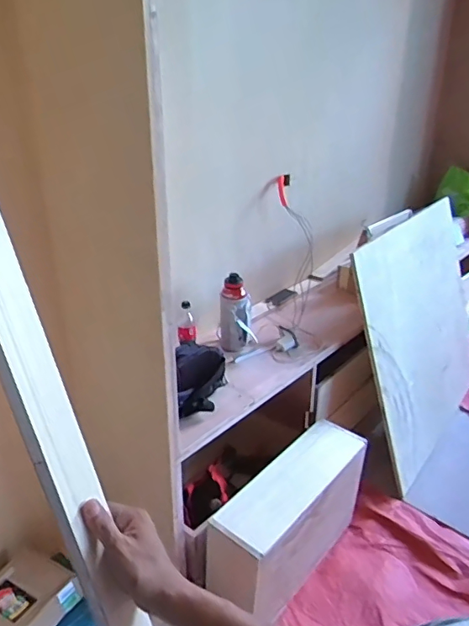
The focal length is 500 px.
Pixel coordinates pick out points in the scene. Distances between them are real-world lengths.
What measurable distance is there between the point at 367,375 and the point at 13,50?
1.452 metres

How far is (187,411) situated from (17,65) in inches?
38.16

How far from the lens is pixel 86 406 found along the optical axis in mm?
1544

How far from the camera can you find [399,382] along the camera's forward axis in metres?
2.049

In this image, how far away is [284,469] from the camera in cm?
156.3

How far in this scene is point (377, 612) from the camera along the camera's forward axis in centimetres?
155.6

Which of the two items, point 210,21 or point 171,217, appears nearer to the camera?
point 210,21

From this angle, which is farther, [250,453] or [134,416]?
[250,453]

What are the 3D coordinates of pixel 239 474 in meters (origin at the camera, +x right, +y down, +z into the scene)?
(0.020, 0.595, 1.849)

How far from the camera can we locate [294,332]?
6.087ft

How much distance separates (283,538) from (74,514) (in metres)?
1.144

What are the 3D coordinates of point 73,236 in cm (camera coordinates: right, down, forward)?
(-43.4, -20.5, 135.0)

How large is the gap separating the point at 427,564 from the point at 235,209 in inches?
56.55

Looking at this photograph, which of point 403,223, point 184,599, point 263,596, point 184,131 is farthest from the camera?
point 403,223

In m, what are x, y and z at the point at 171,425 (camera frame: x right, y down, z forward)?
(-0.164, 0.291, 1.296)

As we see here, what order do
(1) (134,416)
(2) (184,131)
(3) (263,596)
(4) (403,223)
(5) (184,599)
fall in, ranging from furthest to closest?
(4) (403,223), (2) (184,131), (1) (134,416), (3) (263,596), (5) (184,599)

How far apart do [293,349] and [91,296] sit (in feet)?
2.438

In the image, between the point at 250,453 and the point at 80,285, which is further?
the point at 250,453

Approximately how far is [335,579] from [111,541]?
1.383 m

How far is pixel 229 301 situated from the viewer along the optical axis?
5.583 feet

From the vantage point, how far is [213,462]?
1.680 metres

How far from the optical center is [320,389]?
1855 mm

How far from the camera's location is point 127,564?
1.566 ft
